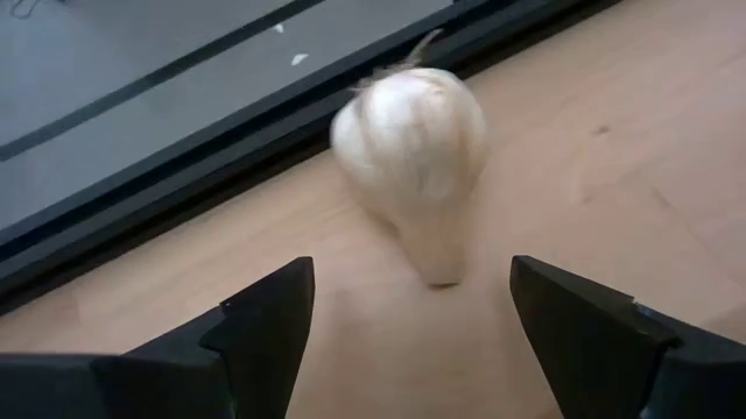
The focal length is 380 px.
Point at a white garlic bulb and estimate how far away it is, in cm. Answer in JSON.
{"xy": [408, 128], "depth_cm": 9.5}
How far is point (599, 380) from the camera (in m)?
0.07
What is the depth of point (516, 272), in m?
0.10
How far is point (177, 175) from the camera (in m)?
0.13
